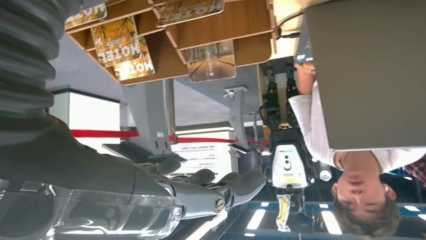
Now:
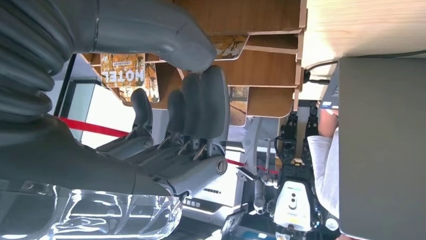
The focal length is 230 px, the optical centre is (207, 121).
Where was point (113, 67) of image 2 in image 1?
[108, 47]
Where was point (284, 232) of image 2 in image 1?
[284, 193]
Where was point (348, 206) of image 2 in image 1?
[333, 128]
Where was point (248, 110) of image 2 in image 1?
[236, 61]
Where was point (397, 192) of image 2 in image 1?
[369, 108]
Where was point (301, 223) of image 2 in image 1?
[298, 181]
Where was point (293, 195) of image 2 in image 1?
[286, 157]
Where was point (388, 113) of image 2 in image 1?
[353, 46]
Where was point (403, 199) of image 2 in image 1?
[374, 112]
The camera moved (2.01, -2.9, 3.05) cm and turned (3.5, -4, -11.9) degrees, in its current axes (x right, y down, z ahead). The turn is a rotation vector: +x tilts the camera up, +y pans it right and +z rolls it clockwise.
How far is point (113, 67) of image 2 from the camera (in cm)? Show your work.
Match in image 1: (108, 47)
Lens distortion: small
Corrected for the turn = (108, 47) rotated by (-3.5, 4, 11.9) degrees = (143, 47)
Disparity in x = 143 - 113 = 30 px
Pixels from centre = 143 - 207 = -64 px
Depth = (focal length * move right - pixels from centre * move ahead) / disparity = (230 * 2.01 - (-64) * 3.05) / 30 = (462.3 - (-195.2)) / 30 = 657.5 / 30 = 21.9 cm
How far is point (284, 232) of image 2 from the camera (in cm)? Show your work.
Match in image 1: (284, 193)
Lens distortion: small
Corrected for the turn = (284, 193) rotated by (-3.5, 4, 11.9) degrees = (285, 228)
Disparity in y = 228 - 232 = -4 px, too small to triangulate
Depth by eye ~ 189.2 cm
